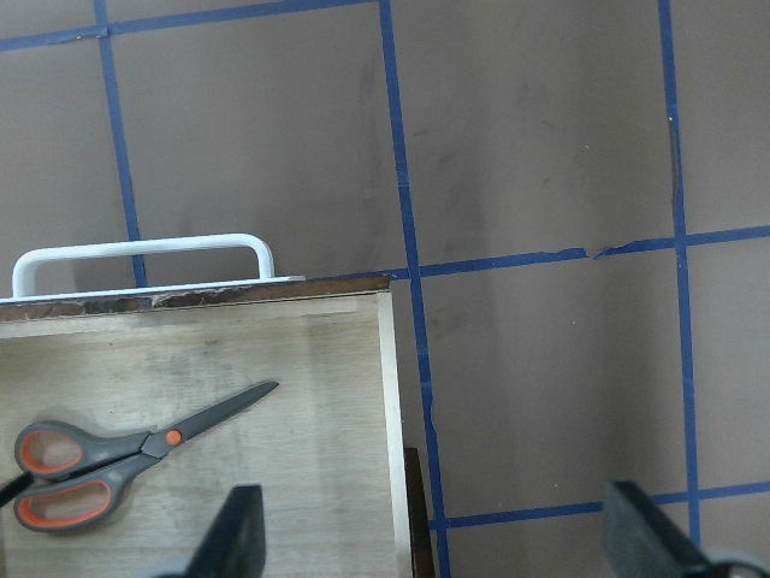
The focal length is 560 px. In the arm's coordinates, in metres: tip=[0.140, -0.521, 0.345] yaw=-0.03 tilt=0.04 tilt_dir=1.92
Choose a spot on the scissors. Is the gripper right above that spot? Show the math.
Scissors: pixel (89, 470)
Going straight down, the gripper lands at: (408, 332)
Error right in the picture ≈ -0.217 m
Error up in the picture ≈ -0.072 m
Picture right, in the arm's axes = (cos(yaw), sin(yaw)) = (cos(-0.03), sin(-0.03)) = (1.000, -0.030)
Picture up, in the arm's axes = (-sin(yaw), cos(yaw)) = (0.030, 1.000)
Move = error right · picture right + error up · picture up = -0.217 · (1.000, -0.030) + (-0.072) · (0.030, 1.000) = (-0.219, -0.065) m
Target = tip + move = (0.140, -0.521) + (-0.219, -0.065) = (-0.079, -0.586) m
Length of the move = √((-0.219)² + (-0.065)²) = 0.228 m
Lined up (within 0.02 m)? 0.228 ≥ 0.02, so no
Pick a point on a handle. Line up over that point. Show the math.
Handle: pixel (70, 505)
Going straight down, the gripper lands at: (408, 332)
Error right in the picture ≈ -0.232 m
Error up in the picture ≈ -0.097 m
Picture right, in the arm's axes = (cos(yaw), sin(yaw)) = (cos(-0.03), sin(-0.03)) = (1.000, -0.030)
Picture up, in the arm's axes = (-sin(yaw), cos(yaw)) = (0.030, 1.000)
Move = error right · picture right + error up · picture up = -0.232 · (1.000, -0.030) + (-0.097) · (0.030, 1.000) = (-0.235, -0.090) m
Target = tip + move = (0.140, -0.521) + (-0.235, -0.090) = (-0.095, -0.611) m
Length of the move = √((-0.235)² + (-0.090)²) = 0.252 m
Lined up to begin with (within 0.02 m)? 0.252 ≥ 0.02, so no
